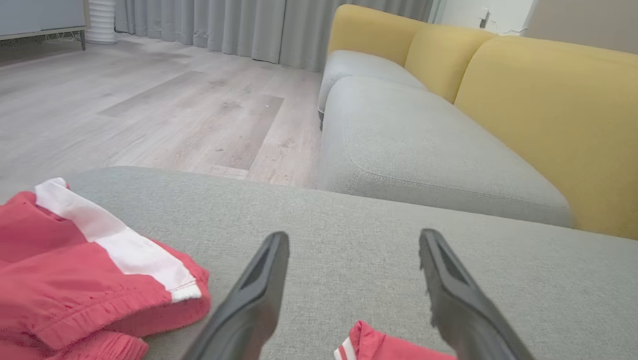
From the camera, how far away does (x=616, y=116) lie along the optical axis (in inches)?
27.64

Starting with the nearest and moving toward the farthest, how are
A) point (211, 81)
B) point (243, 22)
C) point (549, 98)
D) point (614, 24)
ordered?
point (549, 98) → point (614, 24) → point (211, 81) → point (243, 22)

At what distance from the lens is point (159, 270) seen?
27.3 cm

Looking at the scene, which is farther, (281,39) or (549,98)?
(281,39)

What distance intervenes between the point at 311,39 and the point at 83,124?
266.7 centimetres

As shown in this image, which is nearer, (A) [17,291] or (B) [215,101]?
(A) [17,291]

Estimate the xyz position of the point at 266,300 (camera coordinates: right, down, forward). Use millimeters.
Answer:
(-13, 29, 80)

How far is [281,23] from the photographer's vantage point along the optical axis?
359.7 cm

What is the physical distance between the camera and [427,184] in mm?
676

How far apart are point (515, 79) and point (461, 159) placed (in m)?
0.619

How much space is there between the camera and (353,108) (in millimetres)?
1071

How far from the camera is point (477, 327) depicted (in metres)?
0.066

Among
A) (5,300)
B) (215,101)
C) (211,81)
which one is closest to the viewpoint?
(5,300)

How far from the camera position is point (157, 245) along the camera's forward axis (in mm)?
300

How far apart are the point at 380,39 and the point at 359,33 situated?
17.7 cm

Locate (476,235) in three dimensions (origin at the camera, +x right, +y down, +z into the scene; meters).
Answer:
(0.206, 0.072, 0.418)

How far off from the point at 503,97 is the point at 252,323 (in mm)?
1367

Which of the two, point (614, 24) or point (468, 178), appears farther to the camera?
point (614, 24)

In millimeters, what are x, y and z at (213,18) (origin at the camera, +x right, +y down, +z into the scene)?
(-1040, -1602, 3588)

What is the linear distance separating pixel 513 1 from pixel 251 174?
175.6 centimetres

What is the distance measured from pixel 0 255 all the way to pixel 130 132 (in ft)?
4.438

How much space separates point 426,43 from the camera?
227.3 centimetres

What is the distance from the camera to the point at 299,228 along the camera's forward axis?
37.4 centimetres
